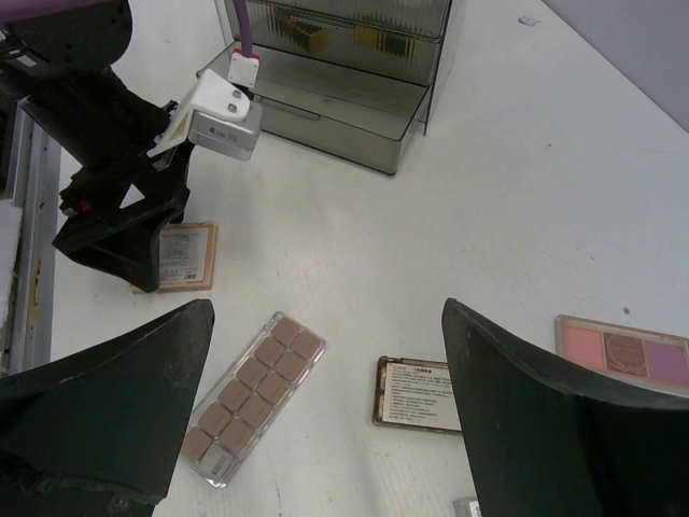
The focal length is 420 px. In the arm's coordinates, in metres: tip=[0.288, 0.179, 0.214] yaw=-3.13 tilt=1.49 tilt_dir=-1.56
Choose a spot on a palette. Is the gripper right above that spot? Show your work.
Palette: at (250, 395)
Where the gripper would land: (327, 437)
Error right in the picture ≈ -0.060 m
Error up in the picture ≈ 0.028 m
Picture right, in the arm's axes = (cos(yaw), sin(yaw)) = (cos(-3.13), sin(-3.13)) = (-1.000, -0.012)
Picture up, in the arm's axes = (-sin(yaw), cos(yaw)) = (0.012, -1.000)
Move = error right × picture right + error up × picture up = -0.060 × (-1.000, -0.012) + 0.028 × (0.012, -1.000) = (0.060, -0.027) m
Goal = tip + move = (0.288, 0.179) + (0.060, -0.027) = (0.348, 0.152) m
Distance to move = √(0.060² + (-0.027)²) = 0.066 m
Lined up (within 0.02 m)? 0.066 ≥ 0.02, so no
